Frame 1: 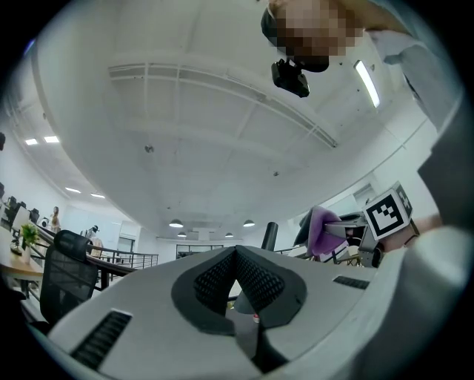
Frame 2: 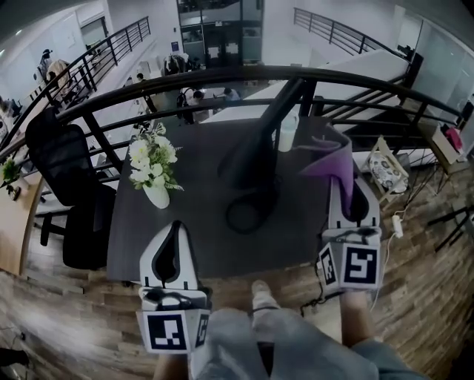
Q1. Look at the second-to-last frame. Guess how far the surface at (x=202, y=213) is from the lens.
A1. 18.9 feet

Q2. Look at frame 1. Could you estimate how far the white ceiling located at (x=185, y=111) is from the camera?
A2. 6.3 feet

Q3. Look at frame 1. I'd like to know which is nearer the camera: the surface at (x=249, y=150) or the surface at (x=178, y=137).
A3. the surface at (x=178, y=137)

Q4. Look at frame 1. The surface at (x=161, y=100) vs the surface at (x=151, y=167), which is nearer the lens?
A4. the surface at (x=161, y=100)

